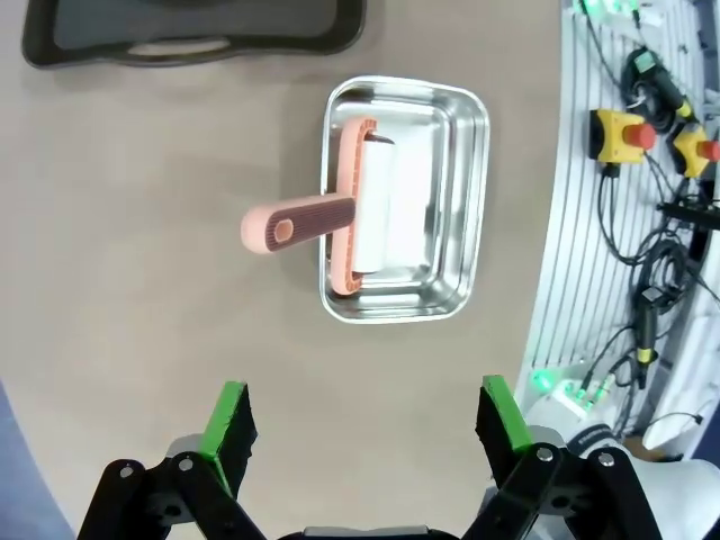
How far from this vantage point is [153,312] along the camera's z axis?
332mm

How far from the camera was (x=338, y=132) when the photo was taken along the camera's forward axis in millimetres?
307

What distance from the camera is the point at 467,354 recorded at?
0.419 meters

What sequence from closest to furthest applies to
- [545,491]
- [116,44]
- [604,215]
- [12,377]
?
[545,491], [116,44], [12,377], [604,215]

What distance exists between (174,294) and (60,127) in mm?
183

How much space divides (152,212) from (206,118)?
89 millimetres

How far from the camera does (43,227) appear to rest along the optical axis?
0.285m

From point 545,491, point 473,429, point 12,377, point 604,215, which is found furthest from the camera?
point 604,215

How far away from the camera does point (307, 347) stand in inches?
14.77

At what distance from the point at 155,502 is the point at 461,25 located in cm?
39.3

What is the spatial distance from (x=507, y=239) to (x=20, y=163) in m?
0.470

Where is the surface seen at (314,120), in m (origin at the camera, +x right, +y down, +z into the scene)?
(-0.036, -0.127, 0.316)

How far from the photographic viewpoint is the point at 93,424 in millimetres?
349

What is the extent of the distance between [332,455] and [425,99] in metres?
0.370

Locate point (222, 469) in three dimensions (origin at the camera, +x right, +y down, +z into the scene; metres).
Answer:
(-0.039, 0.055, 0.103)

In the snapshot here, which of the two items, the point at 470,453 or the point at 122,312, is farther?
the point at 470,453

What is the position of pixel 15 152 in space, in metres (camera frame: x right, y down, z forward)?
(-0.306, -0.110, 0.258)

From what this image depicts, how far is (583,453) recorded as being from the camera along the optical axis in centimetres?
52.7

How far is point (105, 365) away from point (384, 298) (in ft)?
0.903

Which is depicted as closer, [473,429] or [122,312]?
[122,312]

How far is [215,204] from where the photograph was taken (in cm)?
31.8

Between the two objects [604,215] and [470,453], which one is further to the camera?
[604,215]

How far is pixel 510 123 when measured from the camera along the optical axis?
1.154 feet
